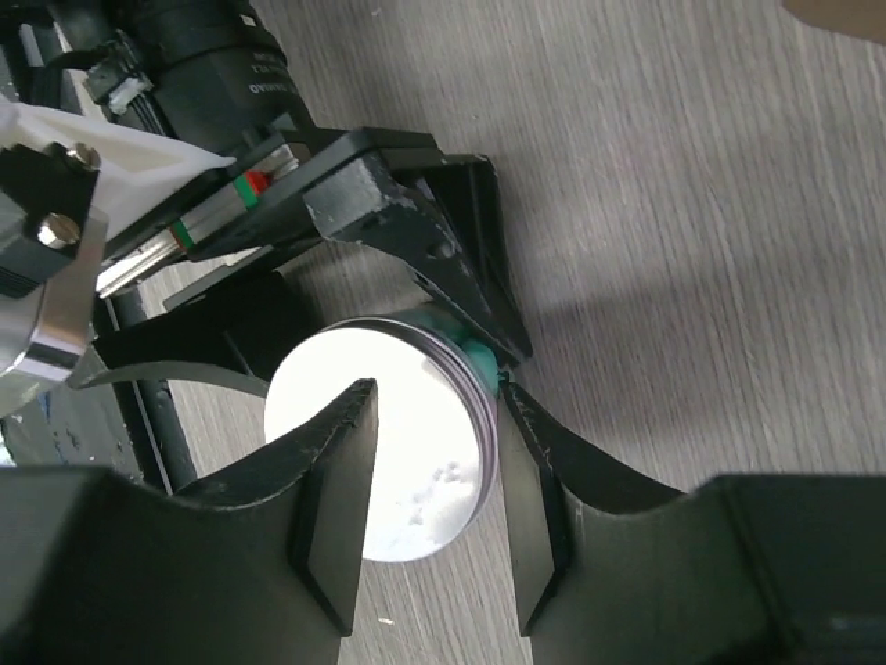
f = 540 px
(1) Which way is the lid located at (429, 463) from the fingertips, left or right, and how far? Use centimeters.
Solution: left by 0.2
